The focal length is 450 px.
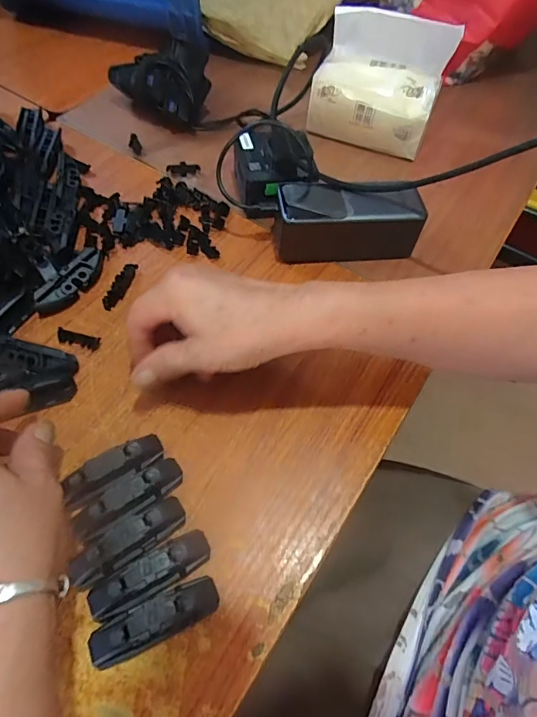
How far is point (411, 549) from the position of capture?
0.384m

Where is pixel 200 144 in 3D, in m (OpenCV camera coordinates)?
(-0.077, -0.244, 0.507)

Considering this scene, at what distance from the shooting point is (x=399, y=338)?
27.9 cm

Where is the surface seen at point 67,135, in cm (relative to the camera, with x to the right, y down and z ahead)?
(-22.6, -25.1, 50.3)

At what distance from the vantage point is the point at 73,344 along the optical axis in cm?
36.2

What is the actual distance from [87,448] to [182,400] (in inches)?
2.87

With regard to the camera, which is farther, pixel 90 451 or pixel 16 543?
pixel 90 451

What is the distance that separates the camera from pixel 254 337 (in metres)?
0.273

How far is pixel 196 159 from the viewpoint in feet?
1.620

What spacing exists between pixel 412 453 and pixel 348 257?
0.790m

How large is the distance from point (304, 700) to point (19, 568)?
256 mm

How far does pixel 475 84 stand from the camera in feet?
2.006

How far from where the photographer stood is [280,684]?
345mm

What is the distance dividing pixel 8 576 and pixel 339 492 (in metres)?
0.196

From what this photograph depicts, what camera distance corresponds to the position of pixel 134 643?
0.244 metres

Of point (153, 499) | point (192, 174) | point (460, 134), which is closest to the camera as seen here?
point (153, 499)

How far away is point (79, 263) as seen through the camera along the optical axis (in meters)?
0.382

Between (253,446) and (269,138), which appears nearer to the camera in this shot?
(253,446)

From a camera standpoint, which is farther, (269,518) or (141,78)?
(141,78)

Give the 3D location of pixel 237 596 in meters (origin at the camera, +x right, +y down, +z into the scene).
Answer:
(-0.019, 0.145, 0.274)

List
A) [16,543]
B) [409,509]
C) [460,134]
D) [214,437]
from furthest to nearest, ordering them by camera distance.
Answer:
[460,134] → [409,509] → [214,437] → [16,543]

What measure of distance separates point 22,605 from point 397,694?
269mm

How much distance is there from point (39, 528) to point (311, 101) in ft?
1.611
